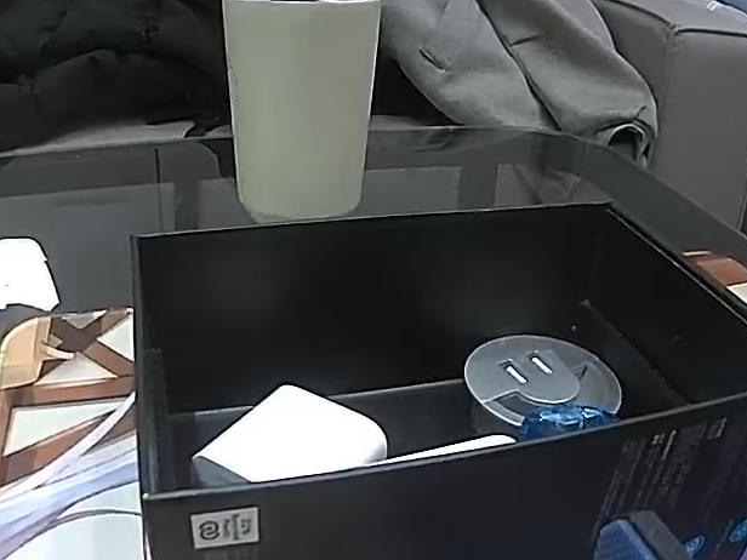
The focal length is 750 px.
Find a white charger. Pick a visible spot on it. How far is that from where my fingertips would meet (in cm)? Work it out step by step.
Where the fingertips would meet: pixel (283, 494), depth ~ 13.1 cm
White charger: pixel (290, 447), depth ~ 20.6 cm
Ahead = object depth - fingertip depth = 20.6 - 13.1 = 7.5 cm
Right of the fingertips ~ 0.2 cm
Down from the fingertips ~ 0.7 cm
Distance = sqrt(ahead**2 + right**2 + down**2) = sqrt(7.5**2 + 0.2**2 + 0.7**2) = 7.5 cm
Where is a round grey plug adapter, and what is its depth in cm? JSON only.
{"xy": [539, 378], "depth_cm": 25.3}
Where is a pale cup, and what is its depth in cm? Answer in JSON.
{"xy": [300, 100], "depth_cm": 36.9}
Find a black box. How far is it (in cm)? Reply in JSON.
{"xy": [411, 549], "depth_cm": 14.9}
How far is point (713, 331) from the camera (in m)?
0.203
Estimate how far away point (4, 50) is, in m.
0.775
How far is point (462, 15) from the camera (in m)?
0.837
